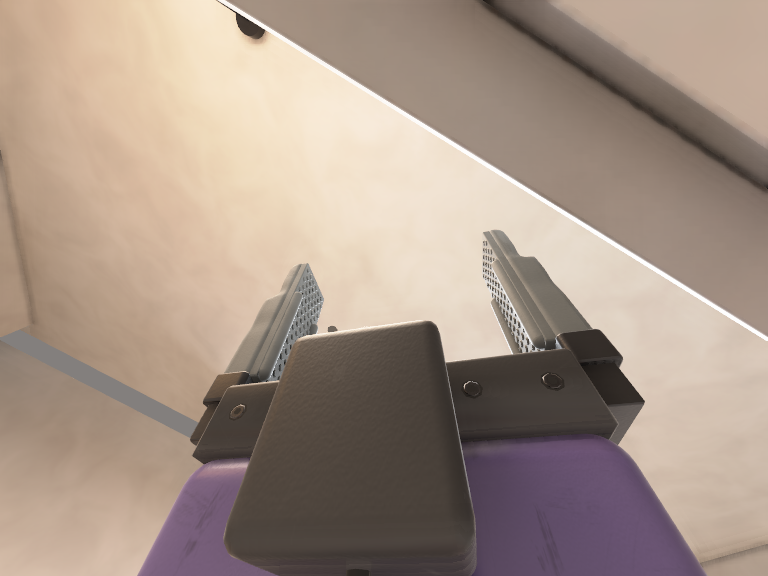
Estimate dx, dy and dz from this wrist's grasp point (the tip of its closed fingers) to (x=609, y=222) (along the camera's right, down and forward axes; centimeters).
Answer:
(8.6, -1.6, -4.4)

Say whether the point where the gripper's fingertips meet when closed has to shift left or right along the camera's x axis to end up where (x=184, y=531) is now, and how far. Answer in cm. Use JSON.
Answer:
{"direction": "left", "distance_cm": 4.5}

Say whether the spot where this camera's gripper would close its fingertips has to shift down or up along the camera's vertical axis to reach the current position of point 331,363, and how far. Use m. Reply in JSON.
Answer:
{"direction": "down", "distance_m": 0.025}

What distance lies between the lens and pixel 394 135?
1.260 meters

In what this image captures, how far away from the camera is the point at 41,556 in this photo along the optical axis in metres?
1.994

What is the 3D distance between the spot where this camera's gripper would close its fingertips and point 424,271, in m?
1.381

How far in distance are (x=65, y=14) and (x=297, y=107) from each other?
1.187 metres

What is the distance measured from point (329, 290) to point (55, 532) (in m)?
2.864

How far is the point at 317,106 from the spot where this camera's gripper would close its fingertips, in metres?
1.416

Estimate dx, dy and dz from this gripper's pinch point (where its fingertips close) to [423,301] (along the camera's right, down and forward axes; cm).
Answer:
(22.2, 8.9, 144.4)

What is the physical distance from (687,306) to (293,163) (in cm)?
205.6

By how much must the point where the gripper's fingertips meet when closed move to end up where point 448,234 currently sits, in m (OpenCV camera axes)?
(0.321, -0.261, 1.250)

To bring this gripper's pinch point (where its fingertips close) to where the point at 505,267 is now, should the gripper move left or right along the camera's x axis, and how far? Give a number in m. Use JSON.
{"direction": "right", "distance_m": 0.044}

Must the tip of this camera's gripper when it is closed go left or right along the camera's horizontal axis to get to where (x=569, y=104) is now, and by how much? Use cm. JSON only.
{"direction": "right", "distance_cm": 6.0}

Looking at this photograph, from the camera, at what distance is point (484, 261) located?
0.147 m

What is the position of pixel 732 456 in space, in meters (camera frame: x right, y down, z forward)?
(2.086, 1.009, 1.657)

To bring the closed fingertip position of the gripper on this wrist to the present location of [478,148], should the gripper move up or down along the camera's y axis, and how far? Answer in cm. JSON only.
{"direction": "up", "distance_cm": 4.5}

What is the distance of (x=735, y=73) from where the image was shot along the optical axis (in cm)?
7.5

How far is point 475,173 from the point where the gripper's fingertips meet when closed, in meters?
1.286

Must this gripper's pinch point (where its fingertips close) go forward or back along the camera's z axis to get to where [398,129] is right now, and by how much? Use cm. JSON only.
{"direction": "forward", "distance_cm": 108.9}
